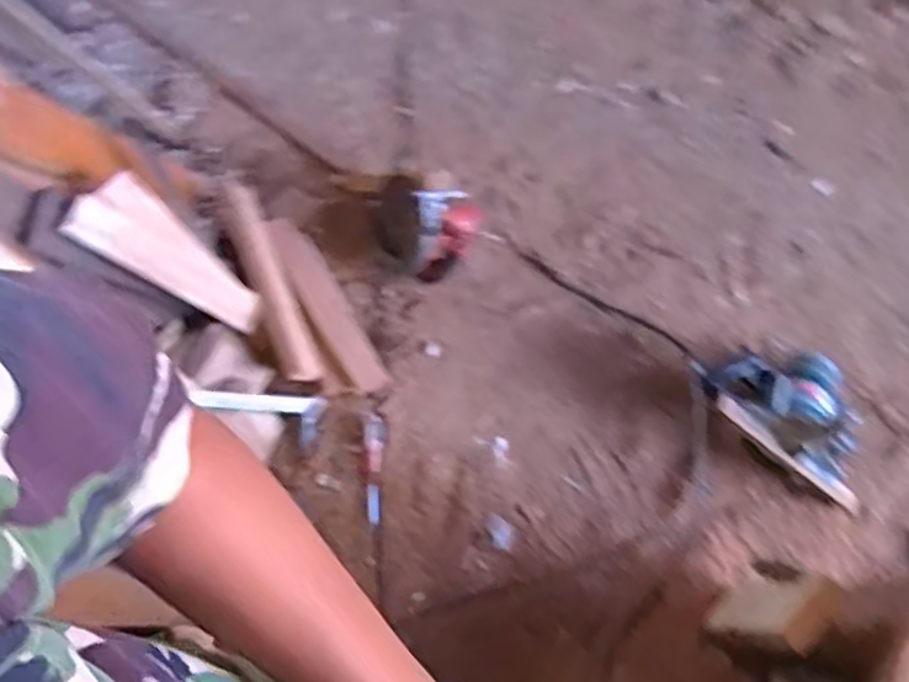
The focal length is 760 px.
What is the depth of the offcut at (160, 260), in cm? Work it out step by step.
Opposite edges: (73, 201), (260, 305)
Real size ~ 38.6 cm
Size in pixels = sqrt((260 - 73)**2 + (305 - 201)**2) = 214 px
Distance = focal length * real size / size in pixels = 760 * 38.6 / 214 = 137.1 cm
